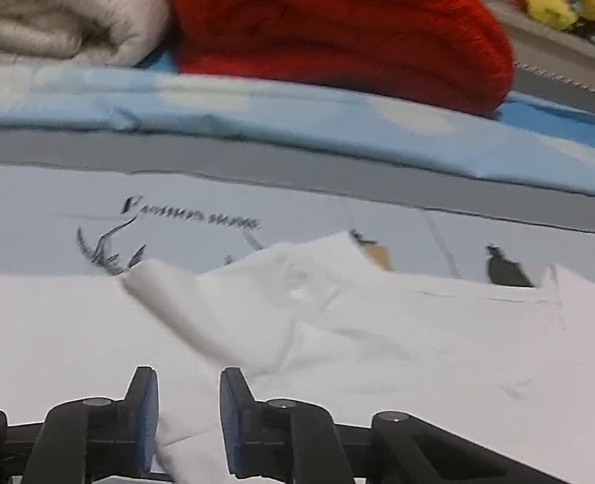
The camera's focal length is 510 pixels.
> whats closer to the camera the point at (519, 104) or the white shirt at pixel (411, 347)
The white shirt at pixel (411, 347)
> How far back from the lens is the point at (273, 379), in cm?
Roughly 33.0 cm
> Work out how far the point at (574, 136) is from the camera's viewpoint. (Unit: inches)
Roughly 36.5 in
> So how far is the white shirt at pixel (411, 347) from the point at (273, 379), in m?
Roughly 0.118 m
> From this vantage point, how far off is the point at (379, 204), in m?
Roughly 0.545 m
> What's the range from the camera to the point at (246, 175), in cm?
Roughly 53.2 cm
